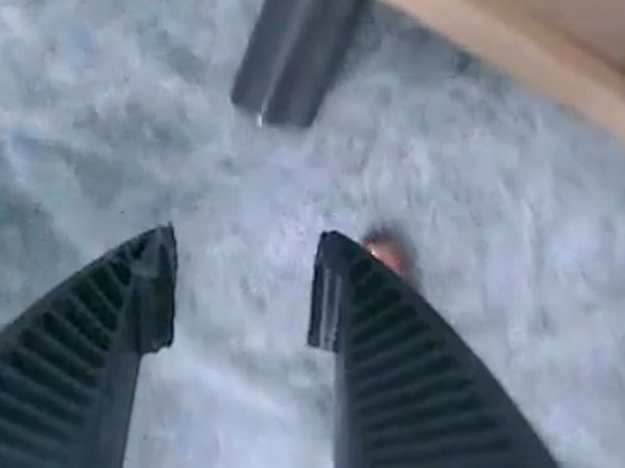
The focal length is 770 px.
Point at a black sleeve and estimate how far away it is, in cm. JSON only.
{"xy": [295, 35], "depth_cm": 14.6}
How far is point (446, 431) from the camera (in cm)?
8.8
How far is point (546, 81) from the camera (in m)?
0.116
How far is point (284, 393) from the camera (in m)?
0.184
